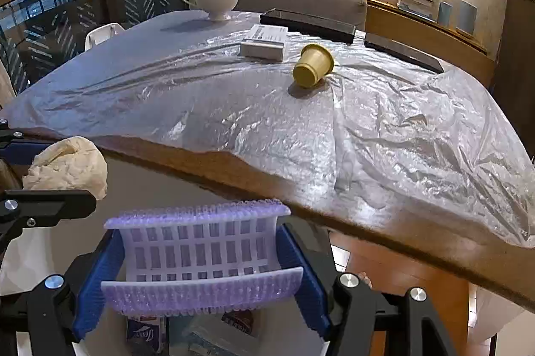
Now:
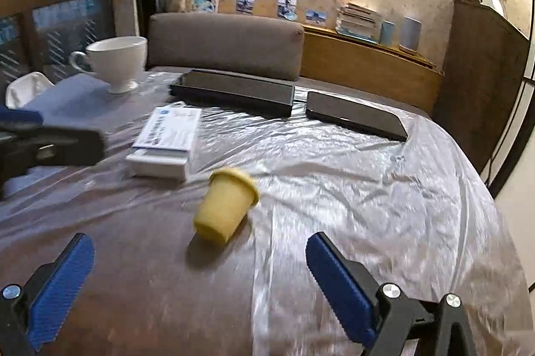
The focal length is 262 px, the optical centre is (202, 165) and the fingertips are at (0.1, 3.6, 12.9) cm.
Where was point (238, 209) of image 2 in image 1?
[323, 66]
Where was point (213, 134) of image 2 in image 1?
[297, 44]
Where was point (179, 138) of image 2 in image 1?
[275, 38]
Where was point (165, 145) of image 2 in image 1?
[267, 39]
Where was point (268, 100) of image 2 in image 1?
[336, 30]
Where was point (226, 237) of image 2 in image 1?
[315, 79]
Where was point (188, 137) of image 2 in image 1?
[282, 38]
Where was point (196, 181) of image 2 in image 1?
[289, 62]
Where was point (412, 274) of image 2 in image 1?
[442, 130]
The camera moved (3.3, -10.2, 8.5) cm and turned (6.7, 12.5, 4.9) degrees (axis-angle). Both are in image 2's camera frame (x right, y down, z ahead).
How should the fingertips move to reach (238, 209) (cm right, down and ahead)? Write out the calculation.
Same point in image 1: (323, 66)
Lens distortion: too large to triangulate
Estimated depth ≈ 15.7 cm
Right of the camera = (x − centre x) × depth / focal length = (238 − 202) × 15.7 / 262 = 2.2 cm
Down from the camera = (y − centre y) × depth / focal length = (209 − 165) × 15.7 / 262 = 2.6 cm
From the fingertips = (right, down, depth) − fingertips = (2.2, 2.6, 15.7) − (0.1, 3.6, 12.9) = (2.1, -1.0, 2.8) cm
Between the fingers? no
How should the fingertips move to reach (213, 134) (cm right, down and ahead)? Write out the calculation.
Same point in image 1: (297, 44)
Lens distortion: too large to triangulate
Estimated depth ≈ 26.1 cm
Right of the camera = (x − centre x) × depth / focal length = (213 − 202) × 26.1 / 262 = 1.1 cm
Down from the camera = (y − centre y) × depth / focal length = (134 − 165) × 26.1 / 262 = -3.1 cm
From the fingertips = (right, down, depth) − fingertips = (1.1, -3.1, 26.1) − (0.1, 3.6, 12.9) = (1.0, -6.7, 13.2) cm
Between the fingers? no
